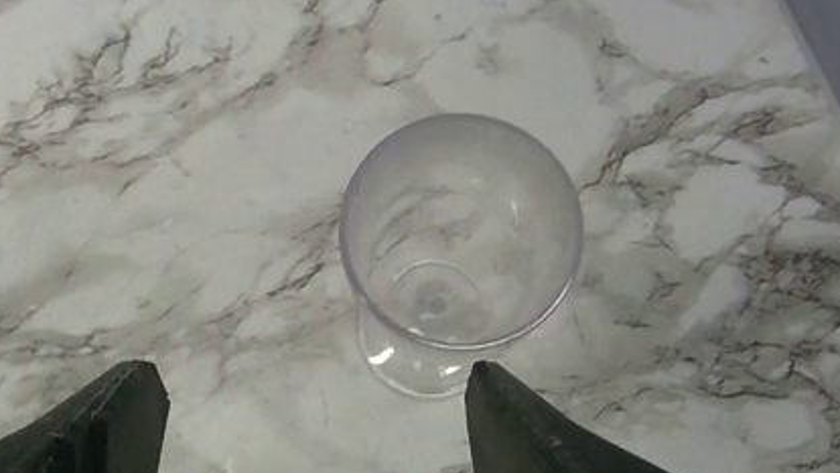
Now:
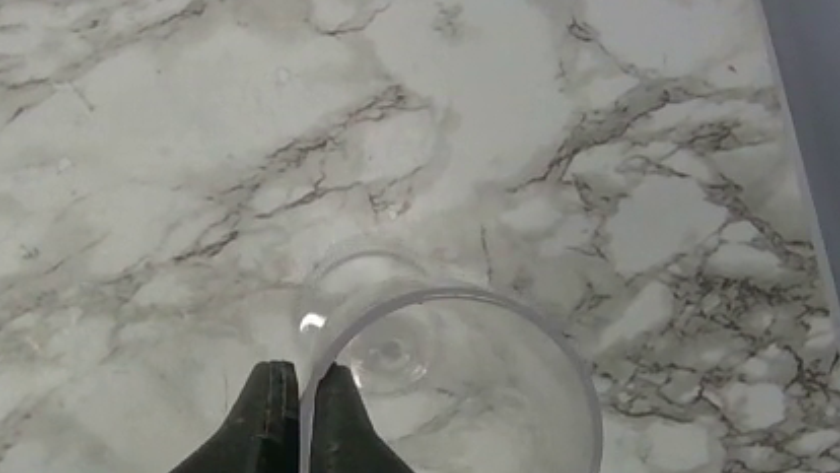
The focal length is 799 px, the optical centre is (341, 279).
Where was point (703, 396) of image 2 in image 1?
[795, 371]
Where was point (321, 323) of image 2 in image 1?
[406, 338]
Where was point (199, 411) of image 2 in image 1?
[303, 429]
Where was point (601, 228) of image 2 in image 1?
[661, 220]
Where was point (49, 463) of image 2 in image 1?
out of view
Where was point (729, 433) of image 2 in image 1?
[831, 405]
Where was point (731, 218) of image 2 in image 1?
[790, 195]
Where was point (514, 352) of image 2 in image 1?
[593, 344]
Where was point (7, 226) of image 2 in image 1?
[123, 282]
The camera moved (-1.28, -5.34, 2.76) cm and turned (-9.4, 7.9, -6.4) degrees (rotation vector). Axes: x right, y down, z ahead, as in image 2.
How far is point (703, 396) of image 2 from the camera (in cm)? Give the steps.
In image 1: (795, 371)
Lens distortion: small
Without the rotation = (795, 371) rotated by (9.4, -7.9, 6.4) degrees = (651, 278)
Shift in y = 278 - 396 = -118 px
Pixels from centre = 278 - 279 = -1 px
Depth = (focal length * move down - pixels from centre * move ahead) / shift = (799 * (-5.34) - (-1) * 2.76) / (-118) = (-4266.66 - (-2.76)) / (-118) = -4263.9 / (-118) = 36.1 cm
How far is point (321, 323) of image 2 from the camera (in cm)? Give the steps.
In image 1: (406, 338)
Lens distortion: small
Without the rotation = (406, 338) rotated by (9.4, -7.9, 6.4) degrees = (296, 207)
Shift in y = 207 - 323 = -116 px
Pixels from centre = 207 - 279 = -72 px
Depth = (focal length * move down - pixels from centre * move ahead) / shift = (799 * (-5.34) - (-72) * 2.76) / (-116) = (-4266.66 - (-198.72)) / (-116) = -4067.94 / (-116) = 35.1 cm
